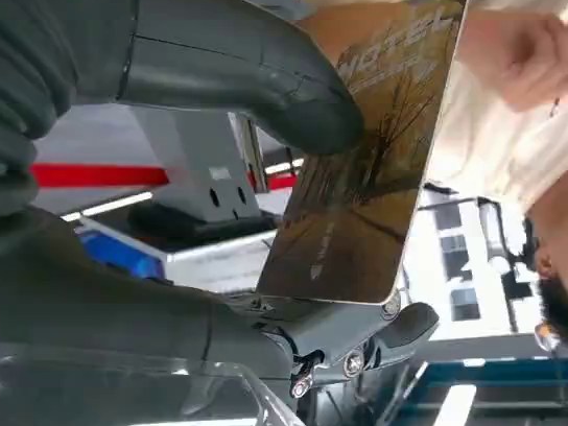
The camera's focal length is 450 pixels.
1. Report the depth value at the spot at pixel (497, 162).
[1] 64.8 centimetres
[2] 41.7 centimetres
[1]
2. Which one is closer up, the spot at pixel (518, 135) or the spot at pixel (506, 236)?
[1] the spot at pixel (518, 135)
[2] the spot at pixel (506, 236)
[1]
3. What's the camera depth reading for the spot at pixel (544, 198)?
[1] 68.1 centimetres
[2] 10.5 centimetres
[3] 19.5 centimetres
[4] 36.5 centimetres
[1]
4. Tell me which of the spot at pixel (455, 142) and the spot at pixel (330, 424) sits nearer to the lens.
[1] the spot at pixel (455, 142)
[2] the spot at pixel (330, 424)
[1]
